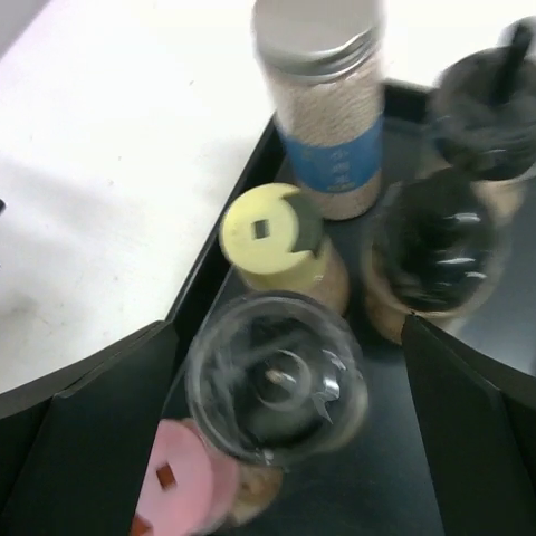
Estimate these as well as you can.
<question>How far laterally do the gripper fingers have to travel to be aligned with the white-capped jar seen at x=316, y=45 in centimetres?</question>
<answer>Right: 1.2 centimeters</answer>
<question>I need to center on the black tray seen at x=371, y=488. Shift left or right?</question>
<answer>Right</answer>
<question>How much further along its pointing direction must the tool tip go to reach the level of the white-capped jar seen at x=316, y=45 in centimetres?</question>
<answer>Around 10.5 centimeters</answer>
